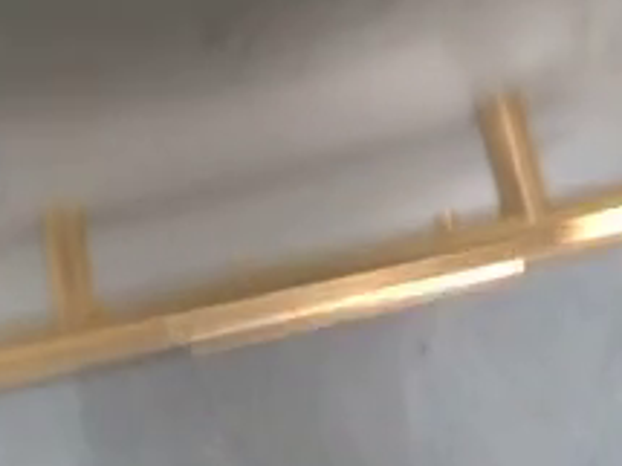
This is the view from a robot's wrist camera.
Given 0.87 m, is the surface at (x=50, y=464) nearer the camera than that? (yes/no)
yes

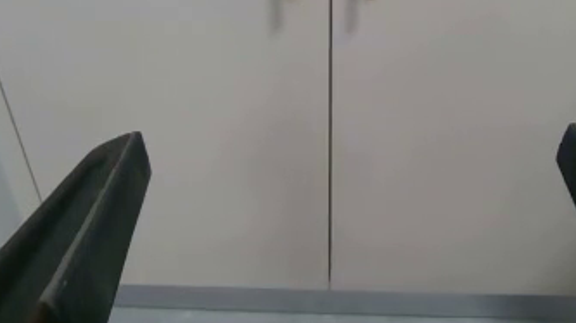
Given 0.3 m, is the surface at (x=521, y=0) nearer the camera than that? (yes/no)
no

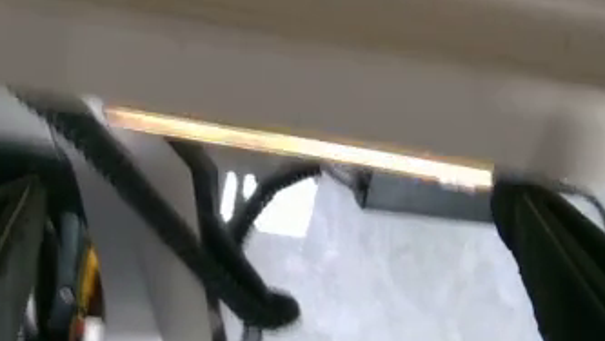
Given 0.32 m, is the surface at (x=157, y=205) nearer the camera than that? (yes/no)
no

